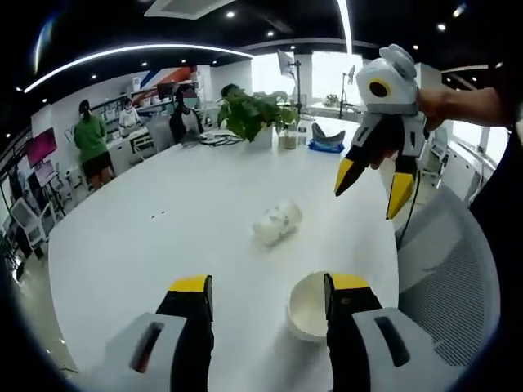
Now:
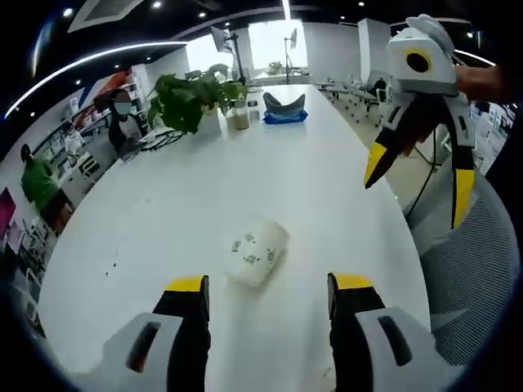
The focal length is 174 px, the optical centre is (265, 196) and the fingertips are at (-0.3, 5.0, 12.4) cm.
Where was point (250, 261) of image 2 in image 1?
[272, 220]
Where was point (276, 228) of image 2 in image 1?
[295, 206]
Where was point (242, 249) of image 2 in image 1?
[269, 212]
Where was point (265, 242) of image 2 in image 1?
[285, 211]
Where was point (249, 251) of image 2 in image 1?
[274, 214]
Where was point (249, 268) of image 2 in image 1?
[271, 225]
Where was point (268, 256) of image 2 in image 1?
[284, 221]
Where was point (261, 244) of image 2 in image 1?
[283, 212]
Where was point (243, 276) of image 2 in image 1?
[265, 228]
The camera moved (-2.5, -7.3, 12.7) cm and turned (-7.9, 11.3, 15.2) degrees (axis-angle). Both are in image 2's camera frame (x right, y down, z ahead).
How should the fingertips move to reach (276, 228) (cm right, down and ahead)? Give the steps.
Match in image 1: (295, 206)
Lens distortion: small
Without the rotation = (295, 206) rotated by (7.9, -11.3, -15.2) degrees = (259, 179)
Parallax in y = 179 - 228 = -49 px
Pixels from centre = 179 - 196 = -17 px
Depth = (focal length · move down - pixels from centre · move ahead) / parallax = (174 · (-7.3) - (-17) · 12.7) / (-49) = (-1270.2 - (-215.9)) / (-49) = -1054.3 / (-49) = 21.5 cm
Right of the camera = (x - centre x) · depth / focal length = (276 - 265) · 21.5 / 174 = 1.4 cm
Down from the camera = (y - centre y) · depth / focal length = (228 - 196) · 21.5 / 174 = 4.0 cm
From the fingertips = (right, down, depth) - fingertips = (1.4, 4.0, 21.5) - (-0.3, 5.0, 12.4) = (1.7, -1.0, 9.1) cm
Would the fingertips close on that exact spot? no
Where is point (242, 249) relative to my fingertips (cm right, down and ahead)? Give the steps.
Match in image 1: (269, 212)
Lens distortion: small
Without the rotation = (269, 212) rotated by (7.9, -11.3, -15.2) degrees = (236, 191)
Parallax in y = 191 - 249 = -58 px
Pixels from centre = 191 - 196 = -5 px
Depth = (focal length · move down - pixels from centre · move ahead) / parallax = (174 · (-7.3) - (-5) · 12.7) / (-58) = (-1270.2 - (-63.5)) / (-58) = -1206.7 / (-58) = 20.8 cm
Right of the camera ≈ -3.0 cm
Down from the camera ≈ 6.7 cm
From the fingertips = (right, down, depth) - fingertips = (-3.0, 6.7, 20.8) - (-0.3, 5.0, 12.4) = (-2.7, 1.7, 8.4) cm
Would the fingertips close on that exact spot? no
